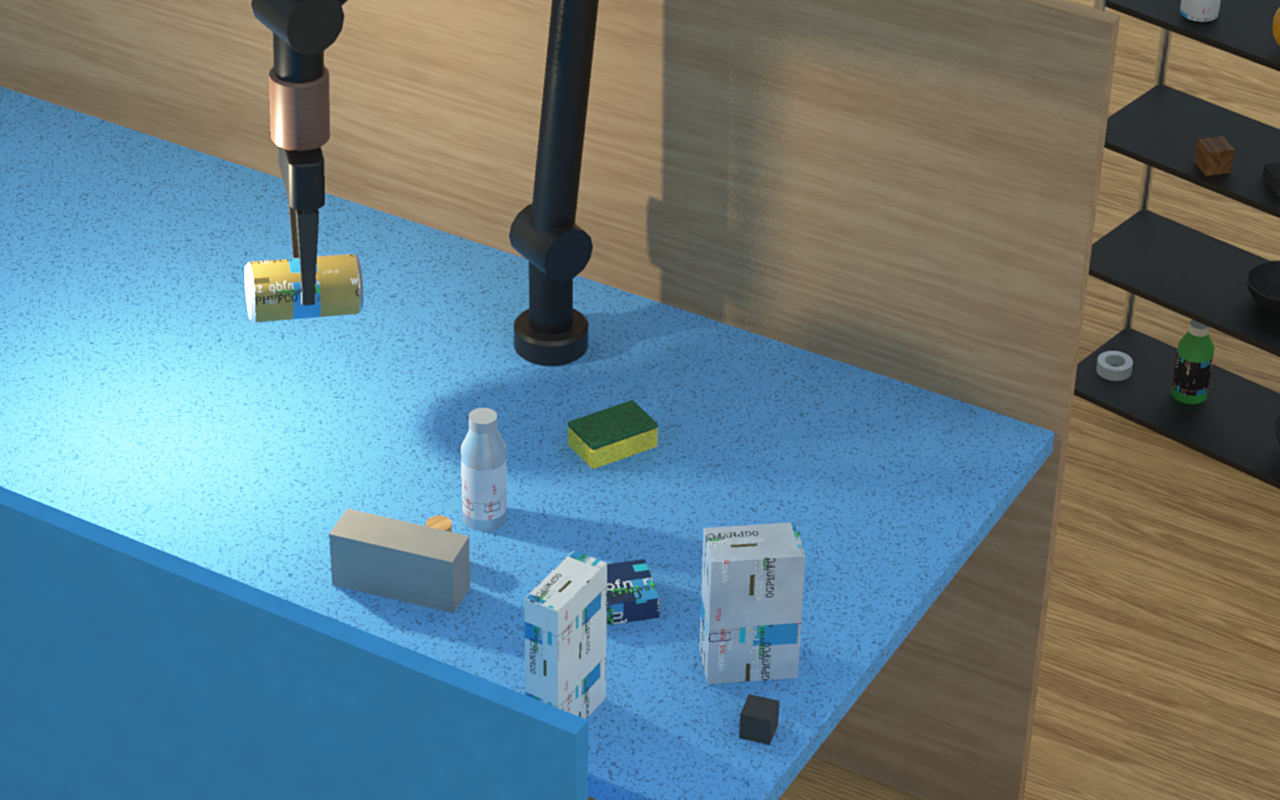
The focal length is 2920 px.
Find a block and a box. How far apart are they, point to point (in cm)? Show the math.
Block: at (400, 560), depth ≈ 302.5 cm
Box: at (751, 602), depth ≈ 290.0 cm
Difference in the image plane ≈ 36.0 cm
Depth difference = 302.5 - 290.0 = 12.5 cm
Straight-line distance = sqrt(difference in the image plane^2 + depth difference^2) = sqrt(36.0^2 + 12.5^2) = 38.1 cm
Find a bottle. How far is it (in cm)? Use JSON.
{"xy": [484, 473], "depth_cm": 311.1}
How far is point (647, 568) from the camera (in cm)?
306.3
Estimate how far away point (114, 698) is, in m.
2.636
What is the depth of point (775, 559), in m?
2.872
